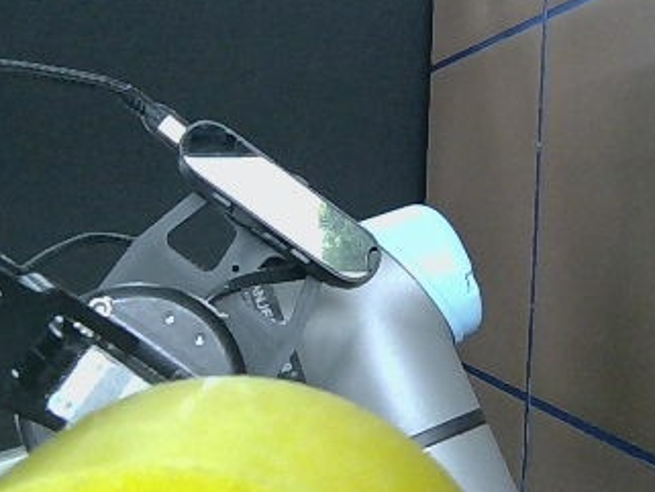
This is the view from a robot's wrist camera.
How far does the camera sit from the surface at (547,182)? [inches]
37.2in.
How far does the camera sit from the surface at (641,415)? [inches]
29.6in.
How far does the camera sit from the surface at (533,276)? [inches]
38.3in.
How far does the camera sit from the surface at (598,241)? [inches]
32.9in.
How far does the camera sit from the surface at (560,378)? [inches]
35.6in.
